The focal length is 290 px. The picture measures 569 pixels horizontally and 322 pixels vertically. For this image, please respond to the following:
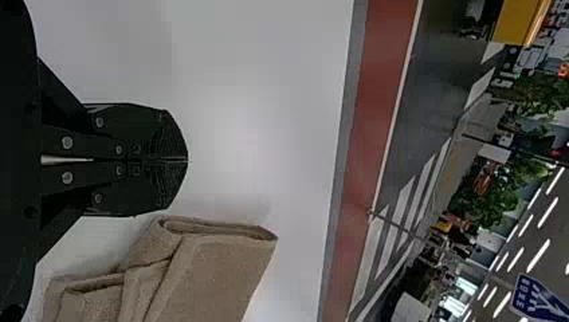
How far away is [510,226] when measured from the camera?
8.787 m

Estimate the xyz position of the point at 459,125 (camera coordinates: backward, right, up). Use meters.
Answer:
(-5.828, 3.533, 0.695)

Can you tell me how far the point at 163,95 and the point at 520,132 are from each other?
34.234ft

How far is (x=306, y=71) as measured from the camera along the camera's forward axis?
36.2 cm

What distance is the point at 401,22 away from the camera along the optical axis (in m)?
2.307

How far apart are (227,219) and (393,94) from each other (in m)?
2.720

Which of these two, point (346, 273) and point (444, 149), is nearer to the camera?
point (346, 273)

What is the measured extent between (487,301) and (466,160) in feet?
11.820

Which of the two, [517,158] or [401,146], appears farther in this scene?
[517,158]

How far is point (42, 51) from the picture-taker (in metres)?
0.172

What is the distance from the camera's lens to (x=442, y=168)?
20.151 ft

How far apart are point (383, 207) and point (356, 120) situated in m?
1.954

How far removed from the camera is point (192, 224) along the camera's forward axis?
305 millimetres

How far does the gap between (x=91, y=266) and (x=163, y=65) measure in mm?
182

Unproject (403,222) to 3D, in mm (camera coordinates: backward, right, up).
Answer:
(-5209, 2133, -1120)

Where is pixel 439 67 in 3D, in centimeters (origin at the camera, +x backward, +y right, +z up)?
(-349.4, 187.5, 111.6)

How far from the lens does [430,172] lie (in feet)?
17.659

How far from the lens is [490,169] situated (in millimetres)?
9959

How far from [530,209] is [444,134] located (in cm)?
617.3

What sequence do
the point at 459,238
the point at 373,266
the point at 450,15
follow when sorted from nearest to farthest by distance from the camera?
the point at 450,15 < the point at 373,266 < the point at 459,238

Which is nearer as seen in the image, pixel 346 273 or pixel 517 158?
pixel 346 273

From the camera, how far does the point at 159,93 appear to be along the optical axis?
23.5cm

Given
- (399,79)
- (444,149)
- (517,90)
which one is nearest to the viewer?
(399,79)
